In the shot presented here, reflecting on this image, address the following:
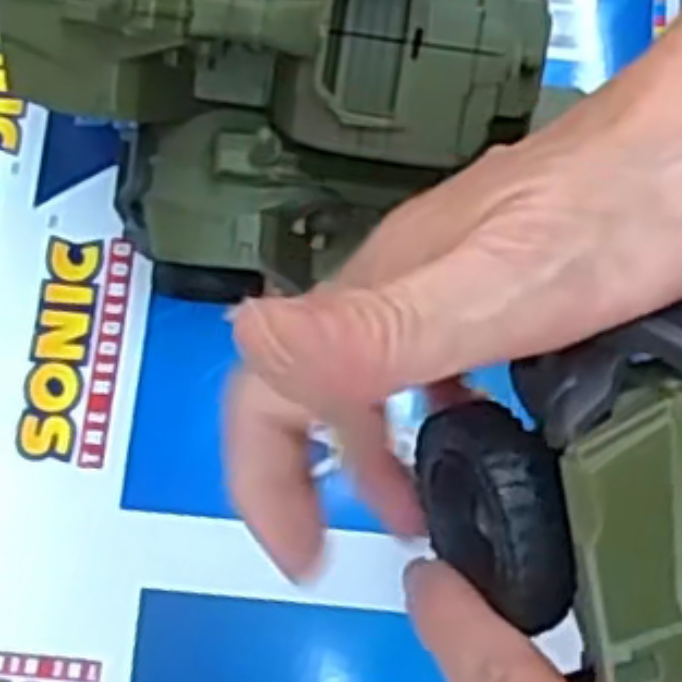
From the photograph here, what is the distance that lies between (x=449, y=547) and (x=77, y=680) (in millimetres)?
280

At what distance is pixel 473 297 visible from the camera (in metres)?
0.21

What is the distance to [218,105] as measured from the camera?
459 millimetres

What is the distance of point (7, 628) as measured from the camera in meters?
0.49

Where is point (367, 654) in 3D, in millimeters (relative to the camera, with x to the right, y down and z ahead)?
(10, 119, 483)

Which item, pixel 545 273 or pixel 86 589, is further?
pixel 86 589

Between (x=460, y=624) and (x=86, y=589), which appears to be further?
(x=86, y=589)

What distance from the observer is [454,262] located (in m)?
0.21

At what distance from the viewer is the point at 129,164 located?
1.519 feet

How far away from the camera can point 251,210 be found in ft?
1.50

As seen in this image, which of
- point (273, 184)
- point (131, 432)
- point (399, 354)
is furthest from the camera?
point (131, 432)

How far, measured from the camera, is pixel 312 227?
0.49 meters

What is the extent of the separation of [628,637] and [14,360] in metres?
0.36

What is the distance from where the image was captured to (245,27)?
1.349ft

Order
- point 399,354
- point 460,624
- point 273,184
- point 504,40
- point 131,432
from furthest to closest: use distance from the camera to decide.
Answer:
point 131,432 > point 273,184 > point 504,40 > point 460,624 > point 399,354

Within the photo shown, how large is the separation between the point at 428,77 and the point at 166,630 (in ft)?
0.77

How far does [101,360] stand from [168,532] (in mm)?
76

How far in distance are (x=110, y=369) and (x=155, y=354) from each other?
2.0cm

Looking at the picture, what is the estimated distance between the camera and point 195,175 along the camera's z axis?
0.46m

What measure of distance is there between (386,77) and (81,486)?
0.20 meters

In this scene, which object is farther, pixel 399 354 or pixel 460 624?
pixel 460 624

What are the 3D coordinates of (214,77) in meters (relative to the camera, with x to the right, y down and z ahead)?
(-0.046, -0.097, 0.452)

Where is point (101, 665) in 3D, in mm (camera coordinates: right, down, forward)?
(-93, 125, 489)
